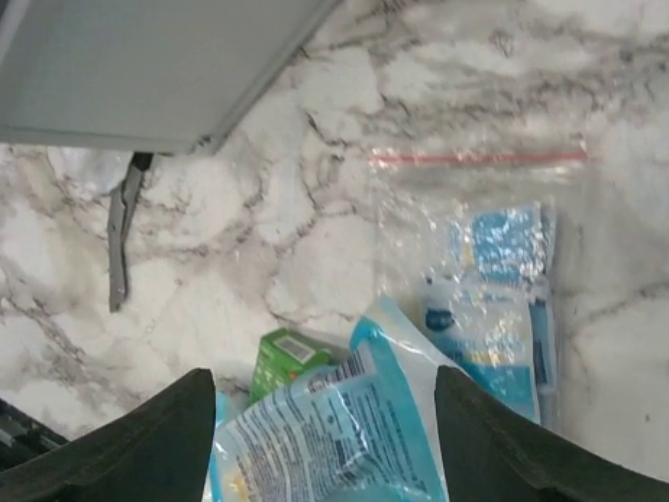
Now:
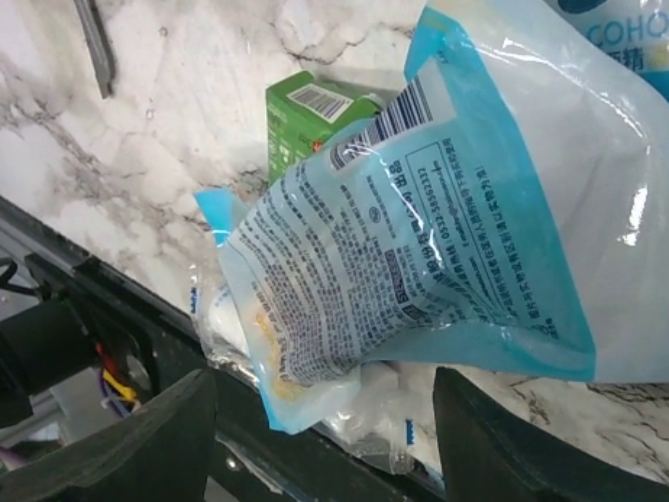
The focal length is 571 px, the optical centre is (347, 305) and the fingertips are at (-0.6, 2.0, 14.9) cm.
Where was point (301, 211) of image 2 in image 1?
[284, 413]
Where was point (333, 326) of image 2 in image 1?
[295, 485]
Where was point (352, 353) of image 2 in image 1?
out of view
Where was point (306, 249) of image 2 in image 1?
[282, 436]
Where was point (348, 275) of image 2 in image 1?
[309, 453]
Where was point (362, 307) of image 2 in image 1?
[317, 472]
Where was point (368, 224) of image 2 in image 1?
[326, 424]
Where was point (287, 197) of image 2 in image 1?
[276, 404]
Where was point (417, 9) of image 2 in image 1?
[356, 310]
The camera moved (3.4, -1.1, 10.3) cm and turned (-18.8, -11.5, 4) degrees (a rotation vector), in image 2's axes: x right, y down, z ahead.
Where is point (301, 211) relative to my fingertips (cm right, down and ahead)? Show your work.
In image 1: (284, 413)
Lens distortion: small
Corrected for the turn = (284, 413) rotated by (18.8, 11.5, -4) degrees = (401, 223)
Shift in x = 401 − 301 = 100 px
Pixels from centre = 401 − 347 = 54 px
Depth = (focal length × move right − pixels from centre × move ahead) / shift = (571 × 3.4 − 54 × 10.3) / 100 = (1941.4 − 556.2) / 100 = 1385.2 / 100 = 13.9 cm
Right of the camera = (x − centre x) × depth / focal length = (301 − 347) × 13.9 / 571 = -1.1 cm
Down from the camera = (y − centre y) × depth / focal length = (211 − 305) × 13.9 / 571 = -2.3 cm
Offset = (right, down, depth) − fingertips = (-1.1, -2.3, 13.9) − (-0.6, 2.0, 14.9) = (-0.5, -4.3, -1.0) cm
If I closed now, would that point be between the fingertips? no
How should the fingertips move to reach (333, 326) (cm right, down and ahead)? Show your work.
In image 1: (295, 485)
Lens distortion: small
Corrected for the turn = (295, 485) rotated by (18.8, 11.5, -4) degrees = (416, 291)
Shift in x = 416 − 333 = 83 px
Pixels from centre = 416 − 347 = 69 px
Depth = (focal length × move right − pixels from centre × move ahead) / shift = (571 × 3.4 − 69 × 10.3) / 83 = (1941.4 − 710.7) / 83 = 1230.7 / 83 = 14.8 cm
Right of the camera = (x − centre x) × depth / focal length = (333 − 347) × 14.8 / 571 = -0.4 cm
Down from the camera = (y − centre y) × depth / focal length = (326 − 305) × 14.8 / 571 = 0.5 cm
Offset = (right, down, depth) − fingertips = (-0.4, 0.5, 14.8) − (-0.6, 2.0, 14.9) = (0.2, -1.5, -0.1) cm
If I closed now, would that point be between the fingertips? maybe
